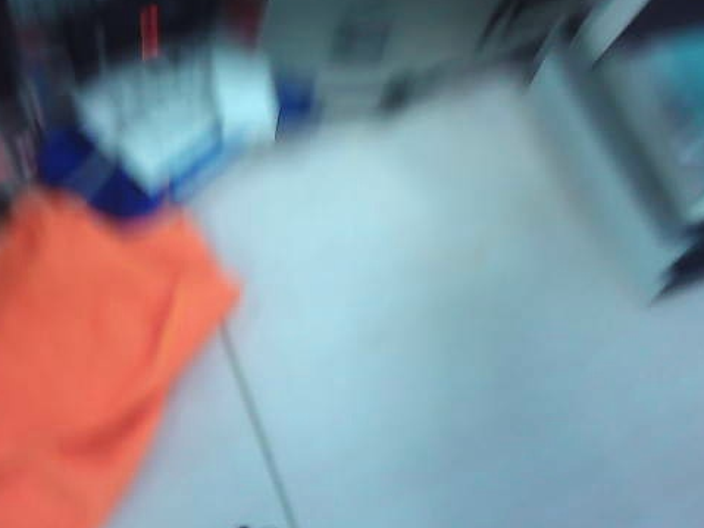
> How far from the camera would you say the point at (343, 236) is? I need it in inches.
Roughly 19.8 in
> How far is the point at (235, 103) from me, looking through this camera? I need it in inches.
Roughly 18.9 in
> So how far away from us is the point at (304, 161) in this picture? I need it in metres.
Roughly 0.521 m
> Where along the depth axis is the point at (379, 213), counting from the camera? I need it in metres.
Roughly 0.519 m
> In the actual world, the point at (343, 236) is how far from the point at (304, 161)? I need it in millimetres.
Roughly 69 mm
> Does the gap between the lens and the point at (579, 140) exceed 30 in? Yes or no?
No
